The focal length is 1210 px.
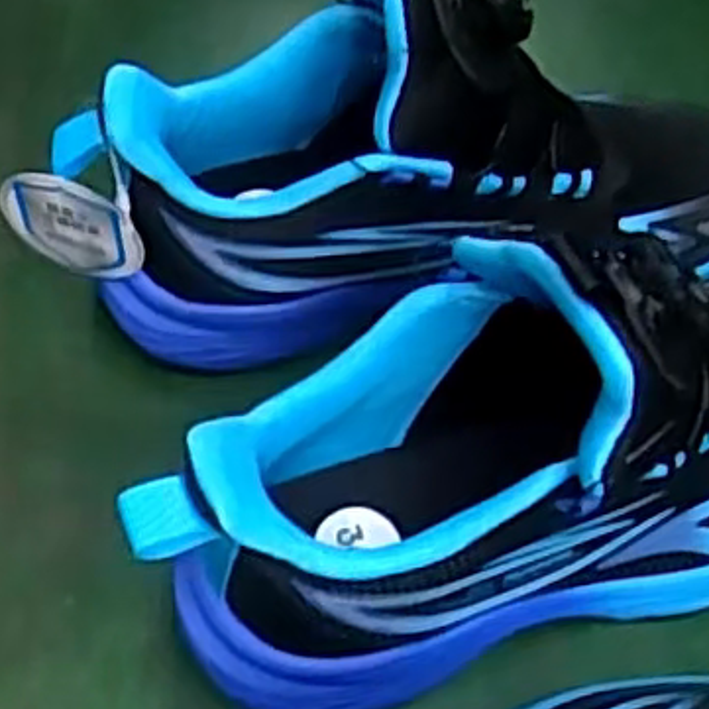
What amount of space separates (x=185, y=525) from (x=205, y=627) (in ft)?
0.23

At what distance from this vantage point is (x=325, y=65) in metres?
0.39

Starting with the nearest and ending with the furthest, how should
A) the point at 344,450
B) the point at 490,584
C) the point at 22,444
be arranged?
the point at 490,584
the point at 344,450
the point at 22,444

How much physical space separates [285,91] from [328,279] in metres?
0.07

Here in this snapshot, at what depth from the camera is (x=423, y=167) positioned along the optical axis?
0.35 meters

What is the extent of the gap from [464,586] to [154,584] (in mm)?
109

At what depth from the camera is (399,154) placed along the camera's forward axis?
34.3 cm

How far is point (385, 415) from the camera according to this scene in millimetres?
365

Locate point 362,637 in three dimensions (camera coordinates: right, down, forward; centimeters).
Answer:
(0.2, 7.6, 33.1)

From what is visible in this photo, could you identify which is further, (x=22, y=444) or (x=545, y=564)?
(x=22, y=444)

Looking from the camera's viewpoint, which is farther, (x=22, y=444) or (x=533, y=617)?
(x=22, y=444)

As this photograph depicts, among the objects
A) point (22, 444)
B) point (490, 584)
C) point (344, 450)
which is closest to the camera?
point (490, 584)

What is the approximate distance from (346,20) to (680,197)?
126 mm

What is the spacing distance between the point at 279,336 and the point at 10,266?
4.40 inches

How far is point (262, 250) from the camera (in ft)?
1.21

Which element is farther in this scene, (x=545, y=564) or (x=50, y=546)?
(x=50, y=546)

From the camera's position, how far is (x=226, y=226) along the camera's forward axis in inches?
14.18

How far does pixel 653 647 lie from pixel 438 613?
0.09 meters

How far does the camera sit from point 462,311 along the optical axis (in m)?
0.33

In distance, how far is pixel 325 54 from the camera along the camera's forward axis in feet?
1.26

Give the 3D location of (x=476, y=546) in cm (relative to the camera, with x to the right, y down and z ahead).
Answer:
(3.0, 4.7, 30.5)

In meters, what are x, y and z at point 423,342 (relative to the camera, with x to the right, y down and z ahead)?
(0.019, -0.003, 0.334)

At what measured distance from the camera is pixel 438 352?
343mm
